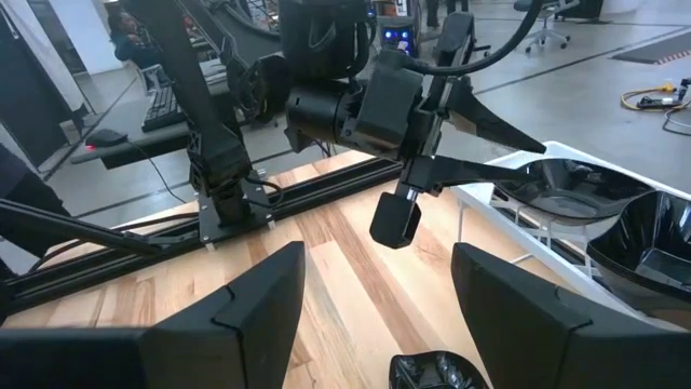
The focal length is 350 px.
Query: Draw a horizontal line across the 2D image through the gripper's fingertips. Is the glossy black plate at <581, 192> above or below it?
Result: above
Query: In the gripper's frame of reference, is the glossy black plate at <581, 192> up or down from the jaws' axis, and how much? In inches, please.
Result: down by 1.8 inches
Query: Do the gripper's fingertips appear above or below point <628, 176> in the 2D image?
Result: below
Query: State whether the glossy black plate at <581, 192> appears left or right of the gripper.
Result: right
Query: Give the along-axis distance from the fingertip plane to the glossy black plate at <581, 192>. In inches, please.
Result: approximately 7.2 inches
